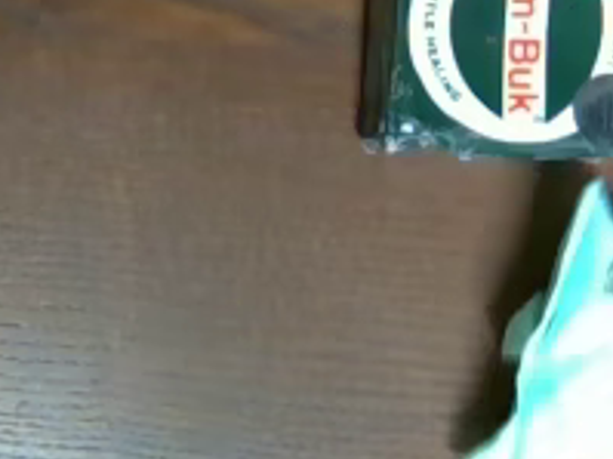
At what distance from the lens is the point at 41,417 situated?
10.35 inches

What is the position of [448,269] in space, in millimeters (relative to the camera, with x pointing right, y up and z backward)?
(35, -11, -281)

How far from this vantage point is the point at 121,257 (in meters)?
0.265

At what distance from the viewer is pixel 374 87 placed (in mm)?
261

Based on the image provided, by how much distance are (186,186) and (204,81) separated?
0.028 meters

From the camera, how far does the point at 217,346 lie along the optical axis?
10.67 inches

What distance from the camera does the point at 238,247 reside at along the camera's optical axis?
270 millimetres

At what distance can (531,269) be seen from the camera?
28.6 cm

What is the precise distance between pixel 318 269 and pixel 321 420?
0.041m

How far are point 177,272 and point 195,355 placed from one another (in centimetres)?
2.3

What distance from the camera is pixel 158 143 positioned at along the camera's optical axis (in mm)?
265

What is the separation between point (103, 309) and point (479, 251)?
10.0 cm

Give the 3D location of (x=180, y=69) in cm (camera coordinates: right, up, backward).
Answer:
(-3.4, 4.2, -26.5)

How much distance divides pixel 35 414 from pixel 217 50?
109 mm

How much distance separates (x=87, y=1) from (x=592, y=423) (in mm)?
162

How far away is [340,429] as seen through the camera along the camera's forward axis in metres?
0.279

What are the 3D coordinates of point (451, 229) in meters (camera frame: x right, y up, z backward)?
(0.036, 0.000, -0.281)

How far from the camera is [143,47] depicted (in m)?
0.263
